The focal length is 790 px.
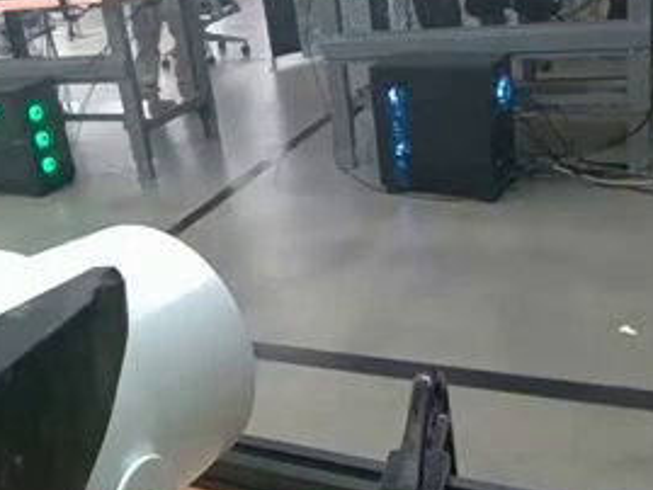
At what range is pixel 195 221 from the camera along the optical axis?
2.886 meters

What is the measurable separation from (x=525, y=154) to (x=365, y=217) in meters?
0.753

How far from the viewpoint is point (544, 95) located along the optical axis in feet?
9.600

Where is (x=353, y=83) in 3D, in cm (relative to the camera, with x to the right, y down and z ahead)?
(10.7, -64.3, 308.6)

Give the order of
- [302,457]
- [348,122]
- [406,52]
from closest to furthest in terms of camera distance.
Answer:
[302,457] → [406,52] → [348,122]

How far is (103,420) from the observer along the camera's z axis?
99 millimetres

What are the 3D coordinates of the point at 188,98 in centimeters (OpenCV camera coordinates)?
(-63.2, -67.6, 357.8)

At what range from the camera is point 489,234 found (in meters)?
2.497

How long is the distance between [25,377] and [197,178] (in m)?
3.166

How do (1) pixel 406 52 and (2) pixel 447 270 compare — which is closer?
(2) pixel 447 270

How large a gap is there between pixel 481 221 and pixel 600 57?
0.695 m

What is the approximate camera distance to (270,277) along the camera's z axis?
7.940ft

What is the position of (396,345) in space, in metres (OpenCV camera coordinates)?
(0.178, 0.250, 1.998)

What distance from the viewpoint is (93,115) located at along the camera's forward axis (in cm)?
375.4

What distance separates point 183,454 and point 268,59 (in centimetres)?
496.0

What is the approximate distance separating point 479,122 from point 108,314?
2593 mm

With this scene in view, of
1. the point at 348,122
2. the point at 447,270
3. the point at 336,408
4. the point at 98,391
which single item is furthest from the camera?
the point at 348,122

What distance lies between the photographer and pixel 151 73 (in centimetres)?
349.2

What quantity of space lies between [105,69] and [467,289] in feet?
6.032

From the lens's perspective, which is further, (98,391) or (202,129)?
(202,129)

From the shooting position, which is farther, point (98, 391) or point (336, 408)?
point (336, 408)

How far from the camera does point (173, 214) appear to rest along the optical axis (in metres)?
2.878

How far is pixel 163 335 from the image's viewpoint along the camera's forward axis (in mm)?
224
